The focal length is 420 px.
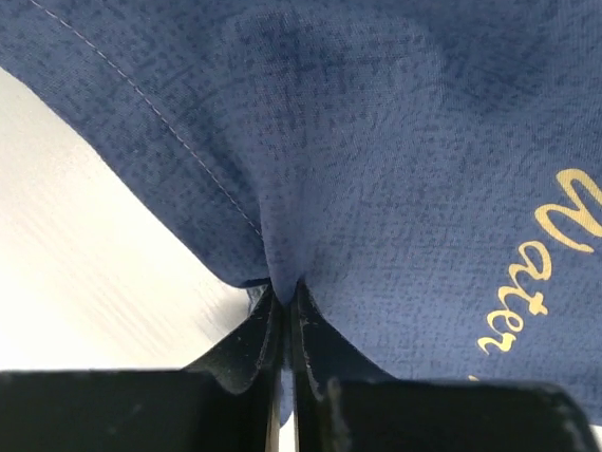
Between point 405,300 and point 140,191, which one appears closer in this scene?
point 140,191

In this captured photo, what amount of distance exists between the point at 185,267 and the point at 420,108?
92mm

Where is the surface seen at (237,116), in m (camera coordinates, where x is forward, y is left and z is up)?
(0.114, 0.018, 0.030)

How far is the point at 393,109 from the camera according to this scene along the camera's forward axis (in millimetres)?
112

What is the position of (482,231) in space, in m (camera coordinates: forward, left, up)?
(0.130, -0.057, -0.002)

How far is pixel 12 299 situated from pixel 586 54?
0.20 meters

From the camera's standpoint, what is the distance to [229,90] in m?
0.11

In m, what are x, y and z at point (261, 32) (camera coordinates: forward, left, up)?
(0.104, 0.010, 0.048)

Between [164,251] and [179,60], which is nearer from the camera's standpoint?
[179,60]

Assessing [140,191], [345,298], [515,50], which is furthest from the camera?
[345,298]

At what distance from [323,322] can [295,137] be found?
2.01 inches

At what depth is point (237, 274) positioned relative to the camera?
0.455ft

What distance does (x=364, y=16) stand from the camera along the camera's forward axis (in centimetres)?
10.1

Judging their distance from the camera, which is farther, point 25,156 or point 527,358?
point 527,358

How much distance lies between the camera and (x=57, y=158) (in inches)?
4.87

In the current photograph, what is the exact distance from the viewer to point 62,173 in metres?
0.13

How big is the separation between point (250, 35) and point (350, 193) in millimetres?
52

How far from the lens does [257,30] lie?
0.10 metres

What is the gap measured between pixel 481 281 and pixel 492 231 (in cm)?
2.0

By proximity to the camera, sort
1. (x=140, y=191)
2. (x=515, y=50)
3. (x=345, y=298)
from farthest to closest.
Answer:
1. (x=345, y=298)
2. (x=140, y=191)
3. (x=515, y=50)

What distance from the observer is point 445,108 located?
112 mm

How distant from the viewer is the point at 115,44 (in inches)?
4.18

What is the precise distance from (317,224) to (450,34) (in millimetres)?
63
